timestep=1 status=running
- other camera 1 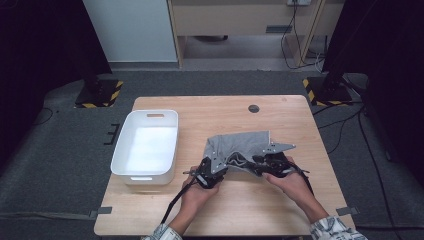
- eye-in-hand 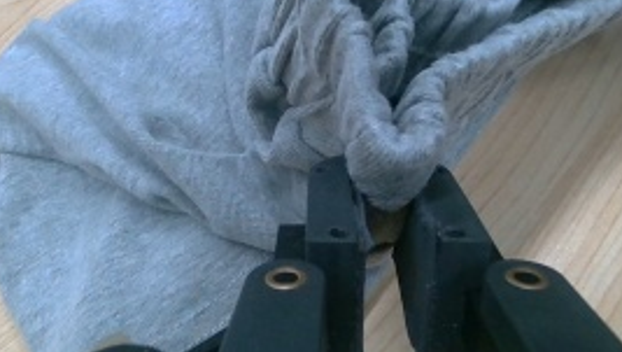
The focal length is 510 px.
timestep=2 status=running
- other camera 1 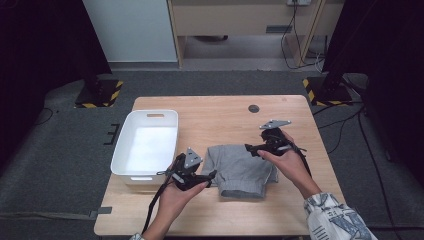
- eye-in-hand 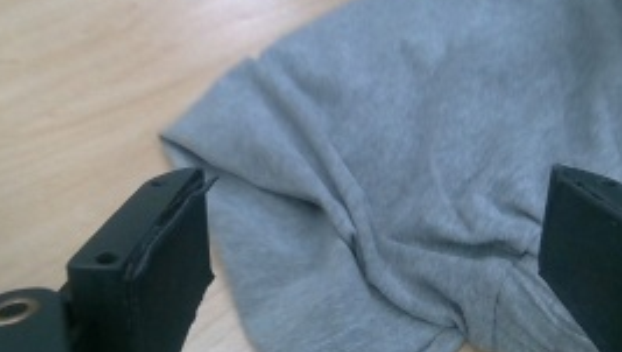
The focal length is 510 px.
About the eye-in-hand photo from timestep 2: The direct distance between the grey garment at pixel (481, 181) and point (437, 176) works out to 16 mm.
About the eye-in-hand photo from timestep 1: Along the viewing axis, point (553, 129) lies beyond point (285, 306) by 96 mm.
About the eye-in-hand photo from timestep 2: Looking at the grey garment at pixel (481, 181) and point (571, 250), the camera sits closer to point (571, 250).
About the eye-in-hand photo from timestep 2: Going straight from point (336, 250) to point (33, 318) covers 137 mm.
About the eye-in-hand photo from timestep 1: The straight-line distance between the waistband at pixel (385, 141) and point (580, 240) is 86 mm.
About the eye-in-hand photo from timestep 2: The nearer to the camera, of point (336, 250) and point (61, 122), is point (336, 250).
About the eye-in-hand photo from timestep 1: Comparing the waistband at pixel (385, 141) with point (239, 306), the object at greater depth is the waistband at pixel (385, 141).
